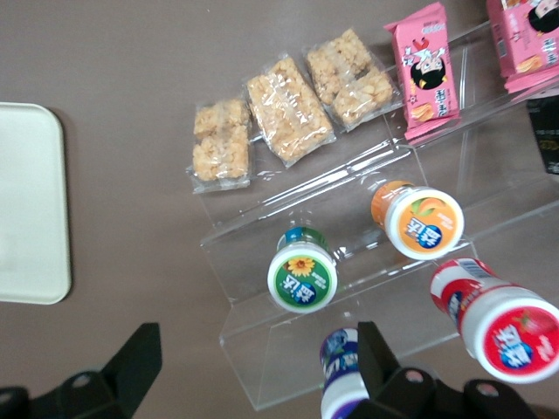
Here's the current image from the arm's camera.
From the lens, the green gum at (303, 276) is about 0.261 meters away.
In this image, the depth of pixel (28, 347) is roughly 0.483 meters.
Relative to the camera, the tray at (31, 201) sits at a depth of 0.444 meters.
